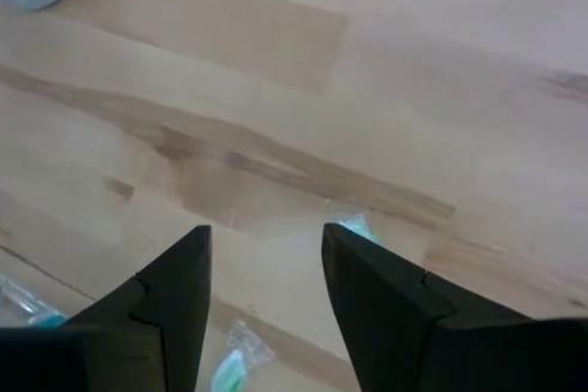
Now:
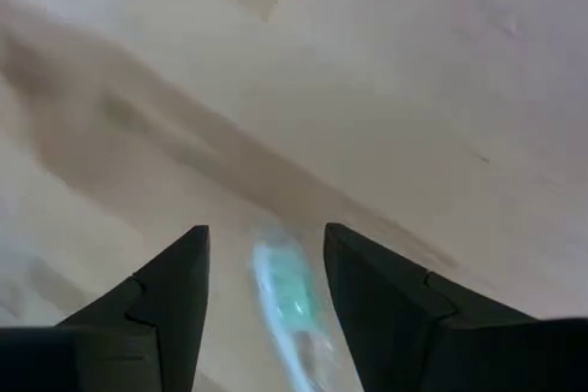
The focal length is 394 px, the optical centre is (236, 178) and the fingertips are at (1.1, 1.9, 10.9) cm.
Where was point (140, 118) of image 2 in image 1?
[252, 162]
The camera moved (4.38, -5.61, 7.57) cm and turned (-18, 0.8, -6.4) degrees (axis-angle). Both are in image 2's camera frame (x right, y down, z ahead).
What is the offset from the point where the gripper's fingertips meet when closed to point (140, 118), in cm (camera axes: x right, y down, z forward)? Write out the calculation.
In image 1: (252, 162)
Lens distortion: small
Without the rotation = (252, 162) rotated by (18, -0.8, 6.4) degrees = (256, 34)
Parallax in x = 256 - 140 = 116 px
Pixels from centre = 256 - 236 = 20 px
Depth = (focal length · move right - pixels from centre · move ahead) / parallax = (394 · 4.38 - 20 · 7.57) / 116 = (1725.72 - 151.4) / 116 = 1574.32 / 116 = 13.6 cm
Right of the camera = (x - centre x) · depth / focal length = (140 - 236) · 13.6 / 394 = -3.3 cm
Down from the camera = (y - centre y) · depth / focal length = (118 - 178) · 13.6 / 394 = -2.1 cm
Offset = (right, down, depth) - fingertips = (-3.3, -2.1, 13.6) - (1.1, 1.9, 10.9) = (-4.4, -4.0, 2.7) cm
Is that point where the fingertips would close? no
